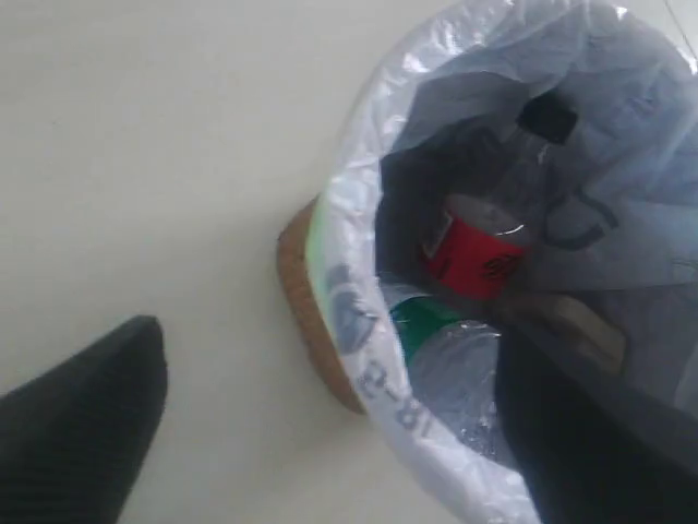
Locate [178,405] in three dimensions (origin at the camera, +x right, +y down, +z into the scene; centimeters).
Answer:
(-12.3, 12.2, 39.4)

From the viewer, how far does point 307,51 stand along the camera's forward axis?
483mm

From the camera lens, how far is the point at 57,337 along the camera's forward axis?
0.38m

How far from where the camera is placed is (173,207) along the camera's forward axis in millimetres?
425

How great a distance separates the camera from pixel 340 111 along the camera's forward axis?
18.87 inches

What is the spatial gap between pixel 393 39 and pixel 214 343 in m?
0.32

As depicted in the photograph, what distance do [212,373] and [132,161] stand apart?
0.580 ft

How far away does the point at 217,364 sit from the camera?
0.41 meters

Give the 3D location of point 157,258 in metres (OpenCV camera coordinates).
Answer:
(-0.145, 0.016, 0.413)

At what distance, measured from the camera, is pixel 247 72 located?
465 millimetres

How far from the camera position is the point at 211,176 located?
437 millimetres

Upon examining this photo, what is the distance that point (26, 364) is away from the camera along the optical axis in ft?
1.23

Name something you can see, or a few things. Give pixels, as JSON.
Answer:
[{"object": "red-labelled black-capped bottle", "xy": [491, 235]}]

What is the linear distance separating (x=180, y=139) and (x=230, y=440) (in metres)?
0.24

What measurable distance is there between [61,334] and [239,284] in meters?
0.13
